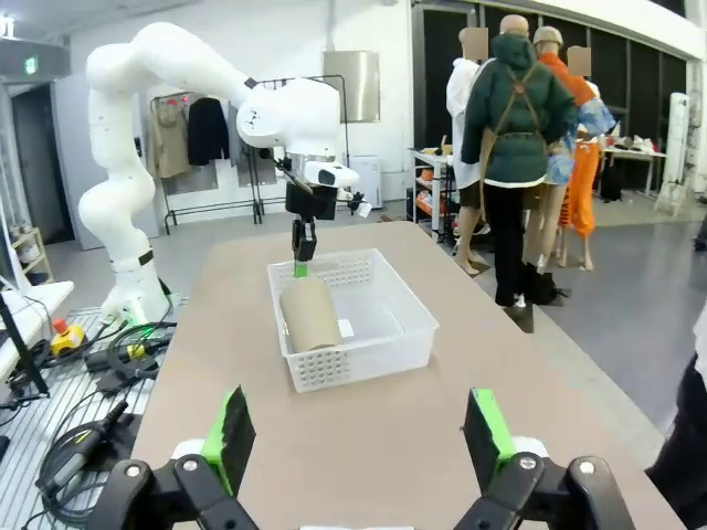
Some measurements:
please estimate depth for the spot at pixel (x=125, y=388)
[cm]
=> about 73 cm
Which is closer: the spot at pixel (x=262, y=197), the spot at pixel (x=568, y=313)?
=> the spot at pixel (x=568, y=313)
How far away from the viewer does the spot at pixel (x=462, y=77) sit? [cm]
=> about 199 cm
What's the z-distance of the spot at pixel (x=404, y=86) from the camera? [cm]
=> about 382 cm
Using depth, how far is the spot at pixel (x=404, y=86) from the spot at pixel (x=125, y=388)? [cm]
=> about 394 cm
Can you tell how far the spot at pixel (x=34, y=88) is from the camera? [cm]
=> about 324 cm
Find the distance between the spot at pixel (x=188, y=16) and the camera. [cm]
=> about 302 cm
